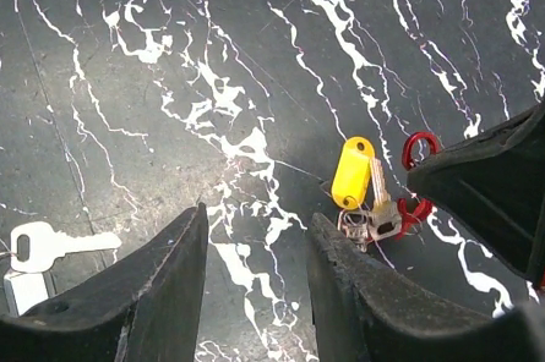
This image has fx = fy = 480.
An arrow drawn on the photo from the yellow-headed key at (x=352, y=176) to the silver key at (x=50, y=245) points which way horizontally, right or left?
left
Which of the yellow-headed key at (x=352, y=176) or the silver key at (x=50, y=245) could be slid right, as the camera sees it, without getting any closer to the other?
the yellow-headed key
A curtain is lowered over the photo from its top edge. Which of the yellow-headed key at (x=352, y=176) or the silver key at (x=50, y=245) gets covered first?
the yellow-headed key
